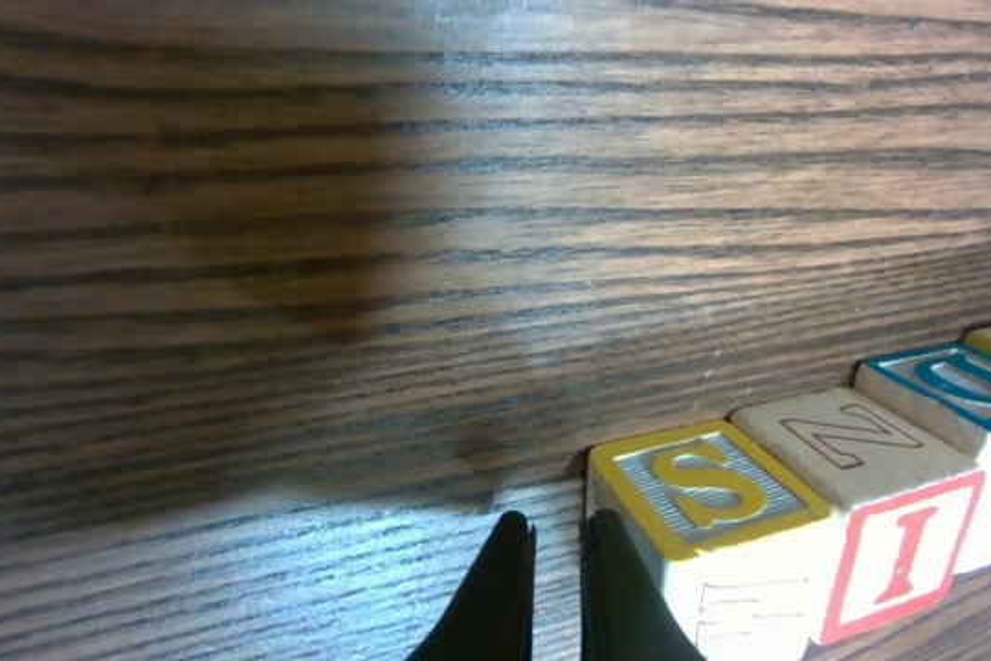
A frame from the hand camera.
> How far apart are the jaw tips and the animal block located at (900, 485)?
Around 2.2 in, I'd say.
